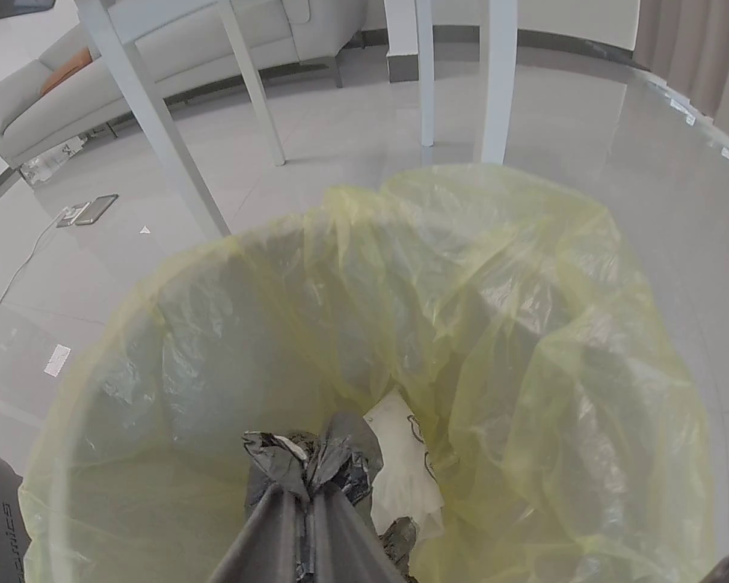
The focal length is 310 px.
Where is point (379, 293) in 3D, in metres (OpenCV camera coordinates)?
(0.008, 0.001, 0.160)

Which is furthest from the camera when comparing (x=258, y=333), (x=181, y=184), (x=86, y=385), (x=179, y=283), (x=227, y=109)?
(x=227, y=109)

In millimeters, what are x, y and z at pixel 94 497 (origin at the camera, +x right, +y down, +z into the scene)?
(-105, 82, 78)

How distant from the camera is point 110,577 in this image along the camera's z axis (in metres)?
0.061

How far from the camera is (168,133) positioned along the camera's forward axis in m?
0.267

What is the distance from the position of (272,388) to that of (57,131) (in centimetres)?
205.0

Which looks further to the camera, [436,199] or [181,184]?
[181,184]

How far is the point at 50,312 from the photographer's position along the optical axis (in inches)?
18.75

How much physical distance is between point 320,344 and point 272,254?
0.061m

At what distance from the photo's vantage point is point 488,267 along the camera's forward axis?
0.126 metres

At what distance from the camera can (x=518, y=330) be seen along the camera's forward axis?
0.119m

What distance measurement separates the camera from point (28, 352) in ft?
1.345

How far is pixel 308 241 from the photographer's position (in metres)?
0.148

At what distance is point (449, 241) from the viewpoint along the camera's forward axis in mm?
135

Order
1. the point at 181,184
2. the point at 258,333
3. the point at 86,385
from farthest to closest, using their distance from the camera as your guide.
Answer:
the point at 181,184, the point at 258,333, the point at 86,385

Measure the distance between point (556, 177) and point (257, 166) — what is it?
2.122ft

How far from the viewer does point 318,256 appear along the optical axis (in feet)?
0.495

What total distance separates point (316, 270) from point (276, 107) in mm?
1064

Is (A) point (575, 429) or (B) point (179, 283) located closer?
(A) point (575, 429)

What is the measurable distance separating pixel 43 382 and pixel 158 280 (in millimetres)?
558

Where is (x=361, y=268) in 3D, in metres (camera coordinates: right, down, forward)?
(-0.001, -0.011, 0.154)

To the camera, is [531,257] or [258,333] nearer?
[531,257]

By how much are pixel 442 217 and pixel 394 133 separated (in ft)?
2.218
